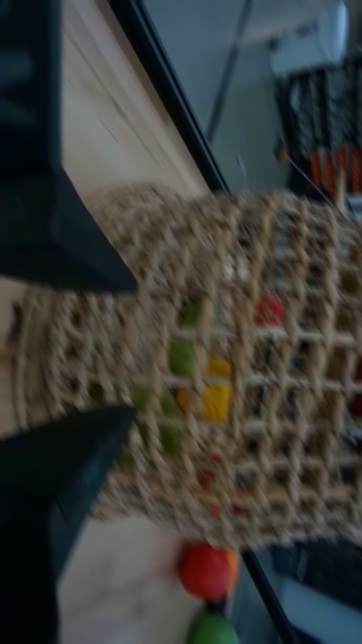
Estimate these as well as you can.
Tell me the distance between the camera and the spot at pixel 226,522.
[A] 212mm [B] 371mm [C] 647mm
[A] 212mm
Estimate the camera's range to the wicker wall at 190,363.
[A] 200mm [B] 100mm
[A] 200mm
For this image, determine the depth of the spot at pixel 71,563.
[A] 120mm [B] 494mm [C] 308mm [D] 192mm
[C] 308mm
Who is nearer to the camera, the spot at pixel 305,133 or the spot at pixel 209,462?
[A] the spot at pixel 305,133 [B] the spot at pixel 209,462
[B] the spot at pixel 209,462
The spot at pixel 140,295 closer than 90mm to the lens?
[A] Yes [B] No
[B] No
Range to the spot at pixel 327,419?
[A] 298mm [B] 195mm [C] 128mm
[B] 195mm
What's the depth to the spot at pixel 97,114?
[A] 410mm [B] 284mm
[B] 284mm
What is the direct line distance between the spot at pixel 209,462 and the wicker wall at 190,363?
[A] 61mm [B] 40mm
[A] 61mm
